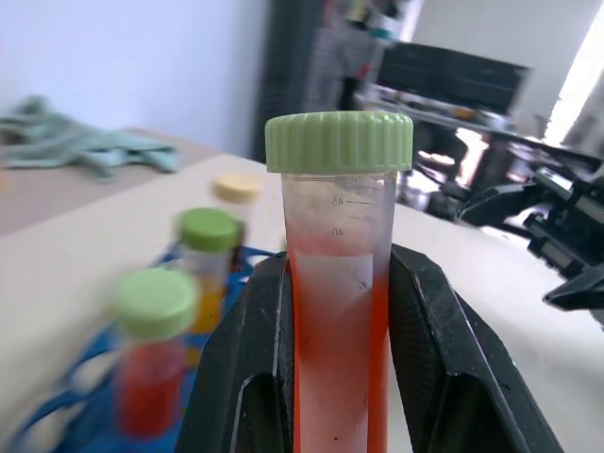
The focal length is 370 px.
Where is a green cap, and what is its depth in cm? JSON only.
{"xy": [334, 142], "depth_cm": 7.4}
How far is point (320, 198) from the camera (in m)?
0.080
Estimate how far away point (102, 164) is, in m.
0.523
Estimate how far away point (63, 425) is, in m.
0.177
